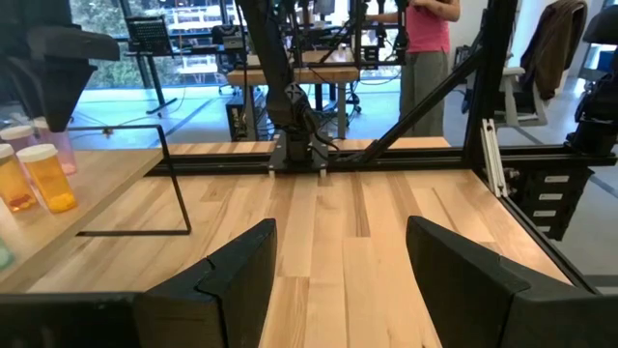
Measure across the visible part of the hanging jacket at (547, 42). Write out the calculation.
Physical span ≈ 28.0 cm
Edges: (533, 36), (573, 54)
Span in the image = √((573 − 533)² + (54 − 36)²) = 44 px
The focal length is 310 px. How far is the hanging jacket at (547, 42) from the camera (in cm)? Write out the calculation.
Depth = focal length × physical span / span in the image = 310 × 28.0 / 44 = 197.3 cm
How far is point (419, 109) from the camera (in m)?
0.61
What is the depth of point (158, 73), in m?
4.08
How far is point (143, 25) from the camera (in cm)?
364.3
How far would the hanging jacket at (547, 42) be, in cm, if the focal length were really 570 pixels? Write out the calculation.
Depth = focal length × physical span / span in the image = 570 × 28.0 / 44 = 362.7 cm
